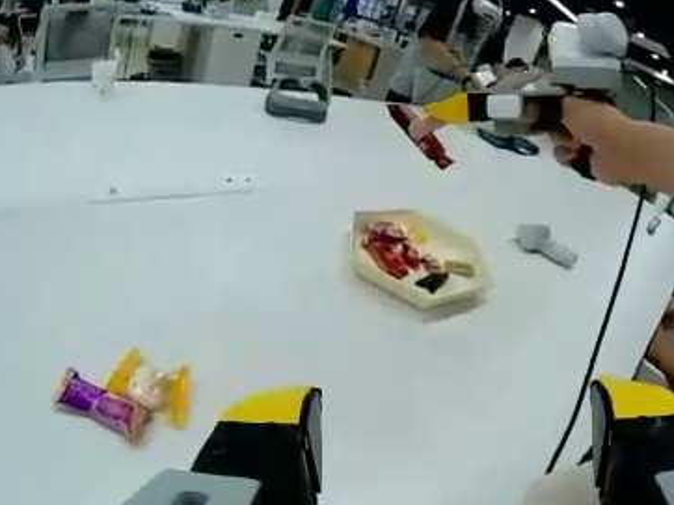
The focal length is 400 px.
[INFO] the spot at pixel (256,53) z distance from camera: 263.5 centimetres
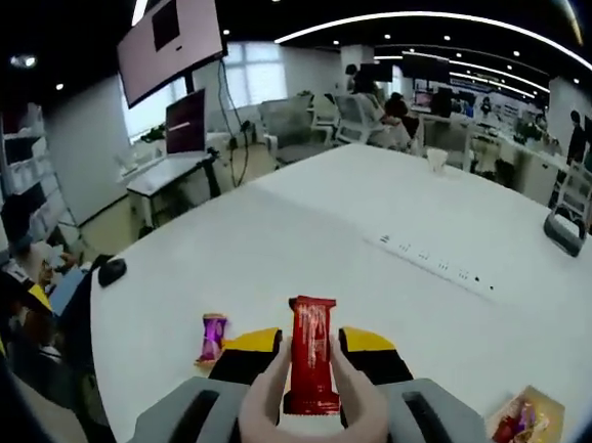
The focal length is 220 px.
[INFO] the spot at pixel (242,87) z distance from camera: 414.6 centimetres
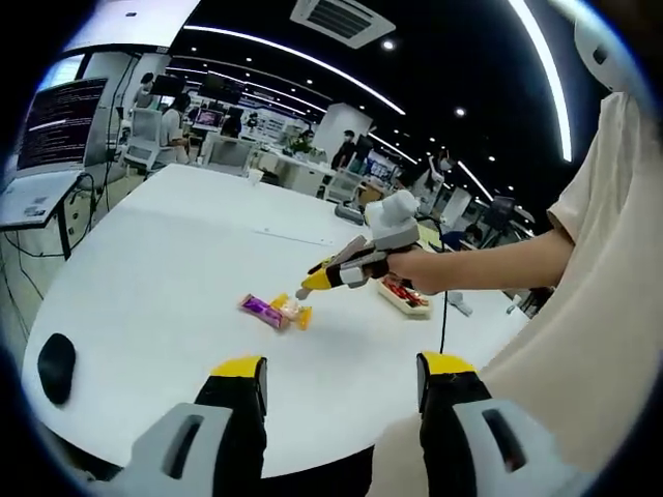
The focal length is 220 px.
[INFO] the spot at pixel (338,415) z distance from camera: 24.3 centimetres
